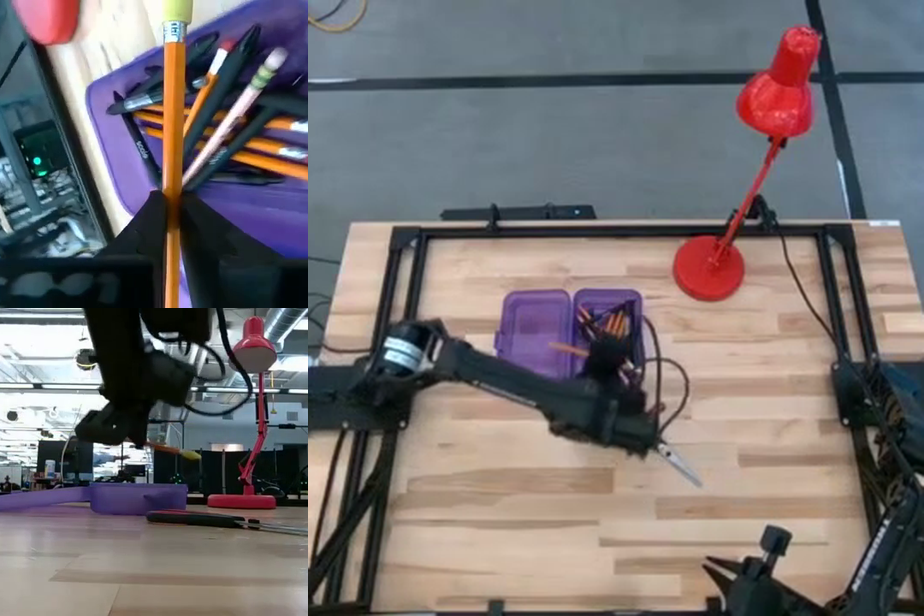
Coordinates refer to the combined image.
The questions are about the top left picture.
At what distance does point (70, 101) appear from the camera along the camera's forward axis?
39.9 centimetres

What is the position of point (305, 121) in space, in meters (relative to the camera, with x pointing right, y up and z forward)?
(0.080, 0.017, 0.146)

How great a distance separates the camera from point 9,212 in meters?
2.827

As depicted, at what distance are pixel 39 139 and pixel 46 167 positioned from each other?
0.950ft

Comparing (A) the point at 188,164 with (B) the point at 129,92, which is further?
(B) the point at 129,92

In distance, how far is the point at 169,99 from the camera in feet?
0.298

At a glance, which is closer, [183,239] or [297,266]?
[297,266]

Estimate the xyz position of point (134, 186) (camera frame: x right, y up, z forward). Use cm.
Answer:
(-2.1, -3.5, 29.7)

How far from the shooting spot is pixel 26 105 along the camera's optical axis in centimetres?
295.4

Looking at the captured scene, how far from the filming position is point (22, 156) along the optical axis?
264.2 cm

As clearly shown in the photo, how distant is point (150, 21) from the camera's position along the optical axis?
0.225m

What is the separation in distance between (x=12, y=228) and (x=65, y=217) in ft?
2.063

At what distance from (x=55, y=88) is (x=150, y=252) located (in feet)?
1.304

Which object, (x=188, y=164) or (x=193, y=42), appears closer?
(x=193, y=42)

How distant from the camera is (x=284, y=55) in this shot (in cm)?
12.4

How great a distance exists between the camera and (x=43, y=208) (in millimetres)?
2902

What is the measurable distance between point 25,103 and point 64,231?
5.216 feet
